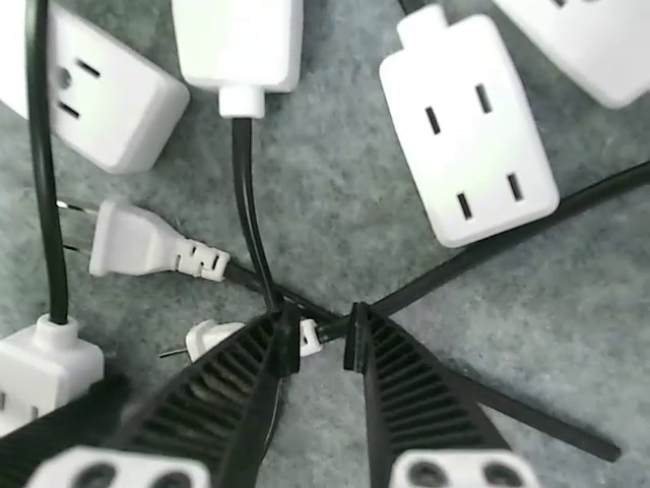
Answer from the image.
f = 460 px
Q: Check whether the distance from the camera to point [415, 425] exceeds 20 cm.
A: no
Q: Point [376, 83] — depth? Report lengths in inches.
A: 5.7 in
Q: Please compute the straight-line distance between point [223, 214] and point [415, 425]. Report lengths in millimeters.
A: 99 mm
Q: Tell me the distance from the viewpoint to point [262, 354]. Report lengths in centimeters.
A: 10.7 cm
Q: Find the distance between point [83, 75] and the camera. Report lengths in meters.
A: 0.143 m
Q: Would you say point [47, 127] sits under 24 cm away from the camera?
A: yes
